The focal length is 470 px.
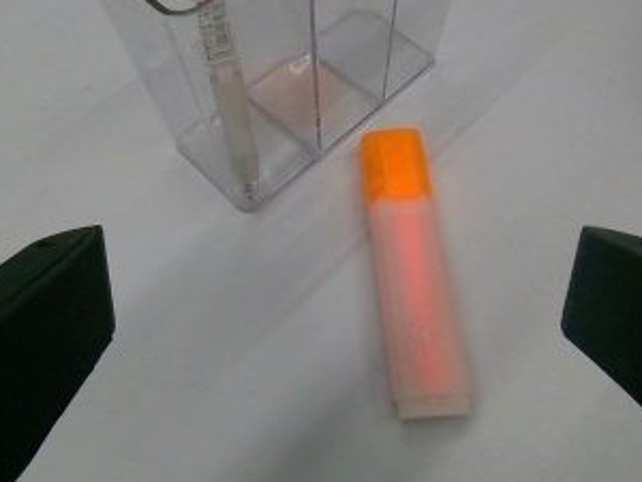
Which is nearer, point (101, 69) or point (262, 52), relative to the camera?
point (262, 52)

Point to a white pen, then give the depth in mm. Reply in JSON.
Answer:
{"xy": [232, 108], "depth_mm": 146}

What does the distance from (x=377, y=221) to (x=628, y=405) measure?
10.7cm

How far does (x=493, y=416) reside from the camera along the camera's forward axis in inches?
6.45

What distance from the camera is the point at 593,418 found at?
0.533 feet

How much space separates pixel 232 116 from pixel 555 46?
0.180 meters

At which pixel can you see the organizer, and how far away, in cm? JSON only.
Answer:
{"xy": [279, 76], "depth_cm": 15.0}

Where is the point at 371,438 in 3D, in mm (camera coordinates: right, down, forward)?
(17, 68, 162)

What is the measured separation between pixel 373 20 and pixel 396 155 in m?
0.052

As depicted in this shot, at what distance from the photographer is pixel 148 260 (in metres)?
0.194

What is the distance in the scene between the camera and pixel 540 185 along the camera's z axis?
20.2 cm

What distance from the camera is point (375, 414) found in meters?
0.165

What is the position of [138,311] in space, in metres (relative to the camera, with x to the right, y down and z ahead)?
(-0.074, 0.028, 0.185)

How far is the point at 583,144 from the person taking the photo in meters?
0.210

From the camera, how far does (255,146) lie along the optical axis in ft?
0.556

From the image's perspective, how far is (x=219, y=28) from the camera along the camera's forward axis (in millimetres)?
119

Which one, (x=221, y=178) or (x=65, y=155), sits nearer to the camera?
(x=221, y=178)

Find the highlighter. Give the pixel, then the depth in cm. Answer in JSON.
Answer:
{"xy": [416, 290], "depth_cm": 16.8}

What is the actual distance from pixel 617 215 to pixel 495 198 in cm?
4.9

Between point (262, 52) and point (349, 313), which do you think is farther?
point (349, 313)
